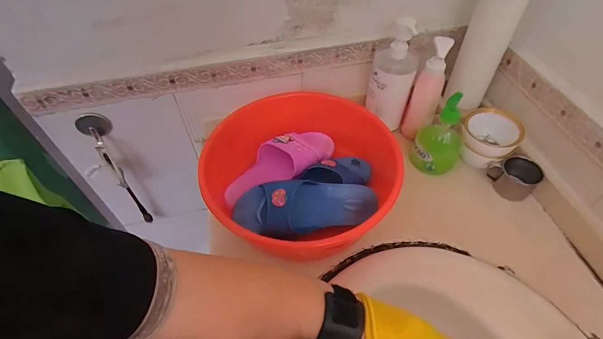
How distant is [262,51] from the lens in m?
0.639

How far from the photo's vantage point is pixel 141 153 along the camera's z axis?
0.754 metres

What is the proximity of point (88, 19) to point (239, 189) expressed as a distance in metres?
0.335

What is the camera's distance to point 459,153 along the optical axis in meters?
0.637

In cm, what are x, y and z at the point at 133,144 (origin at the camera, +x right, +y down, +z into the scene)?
(-35.5, -5.3, 72.9)

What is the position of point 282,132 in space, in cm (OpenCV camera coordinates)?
(-3.7, -7.3, 68.7)

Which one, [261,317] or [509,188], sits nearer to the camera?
[261,317]

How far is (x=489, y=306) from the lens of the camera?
0.499 metres

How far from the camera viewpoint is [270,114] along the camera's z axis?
2.187 ft

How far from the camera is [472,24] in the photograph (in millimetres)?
615

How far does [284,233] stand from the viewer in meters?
0.528

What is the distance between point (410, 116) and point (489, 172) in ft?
0.590

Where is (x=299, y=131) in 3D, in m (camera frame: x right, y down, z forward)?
(-0.004, -0.077, 0.704)

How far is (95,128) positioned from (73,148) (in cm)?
6.8

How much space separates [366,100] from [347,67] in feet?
0.256

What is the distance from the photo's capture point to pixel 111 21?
46.5 centimetres

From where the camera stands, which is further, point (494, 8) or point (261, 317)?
point (494, 8)

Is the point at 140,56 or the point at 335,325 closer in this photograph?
the point at 335,325

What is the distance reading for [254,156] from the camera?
651mm

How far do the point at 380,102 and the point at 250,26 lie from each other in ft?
0.939

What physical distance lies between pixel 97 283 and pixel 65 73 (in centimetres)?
38.1

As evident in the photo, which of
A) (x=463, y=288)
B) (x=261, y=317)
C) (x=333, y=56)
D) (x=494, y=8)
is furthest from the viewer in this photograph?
(x=333, y=56)

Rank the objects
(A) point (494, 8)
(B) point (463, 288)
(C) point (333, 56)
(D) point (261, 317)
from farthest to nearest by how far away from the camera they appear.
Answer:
1. (C) point (333, 56)
2. (A) point (494, 8)
3. (B) point (463, 288)
4. (D) point (261, 317)
